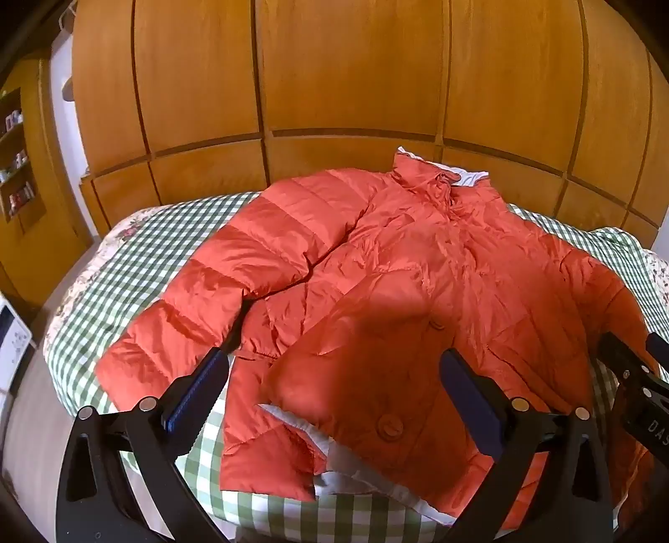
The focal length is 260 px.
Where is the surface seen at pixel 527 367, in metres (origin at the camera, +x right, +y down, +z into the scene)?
(0.196, 0.087, 0.198)

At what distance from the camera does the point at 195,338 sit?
0.254 m

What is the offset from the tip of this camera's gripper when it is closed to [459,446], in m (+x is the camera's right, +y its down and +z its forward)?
(0.085, 0.077, 0.003)

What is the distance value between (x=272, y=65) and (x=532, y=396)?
26.90 inches

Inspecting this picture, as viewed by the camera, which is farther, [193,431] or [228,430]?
[228,430]

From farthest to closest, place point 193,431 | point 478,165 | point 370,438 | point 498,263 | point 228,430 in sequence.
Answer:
point 478,165 > point 498,263 > point 228,430 > point 370,438 > point 193,431

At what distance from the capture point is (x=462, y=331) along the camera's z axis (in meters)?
0.221

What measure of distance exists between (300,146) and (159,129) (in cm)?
40.5

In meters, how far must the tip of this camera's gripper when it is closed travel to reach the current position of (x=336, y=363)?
0.030

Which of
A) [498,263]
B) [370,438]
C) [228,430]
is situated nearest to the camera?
[370,438]

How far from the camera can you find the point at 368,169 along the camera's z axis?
0.538 m

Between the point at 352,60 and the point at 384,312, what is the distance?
19.77 inches

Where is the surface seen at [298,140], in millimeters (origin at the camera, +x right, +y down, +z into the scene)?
(-79, -313, 504)

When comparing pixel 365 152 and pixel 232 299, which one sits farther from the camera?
pixel 365 152

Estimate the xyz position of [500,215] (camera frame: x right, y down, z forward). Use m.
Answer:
(0.318, -0.127, 0.408)

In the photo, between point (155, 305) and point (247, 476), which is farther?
point (155, 305)

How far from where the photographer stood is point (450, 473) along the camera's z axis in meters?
0.124

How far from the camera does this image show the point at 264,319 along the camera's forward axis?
0.284m

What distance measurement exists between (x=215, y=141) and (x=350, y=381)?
2.017ft

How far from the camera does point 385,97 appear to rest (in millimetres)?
421

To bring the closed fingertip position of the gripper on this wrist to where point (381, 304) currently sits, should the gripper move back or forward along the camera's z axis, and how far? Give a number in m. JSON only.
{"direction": "forward", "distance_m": 0.061}

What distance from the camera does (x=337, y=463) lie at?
130mm

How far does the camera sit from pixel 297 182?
429 mm

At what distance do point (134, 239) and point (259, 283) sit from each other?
1.488ft

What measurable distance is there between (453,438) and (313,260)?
270mm

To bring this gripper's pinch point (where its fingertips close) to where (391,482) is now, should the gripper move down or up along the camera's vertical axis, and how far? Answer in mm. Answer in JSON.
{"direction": "down", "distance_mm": 87}

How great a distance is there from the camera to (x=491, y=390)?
2.76 inches
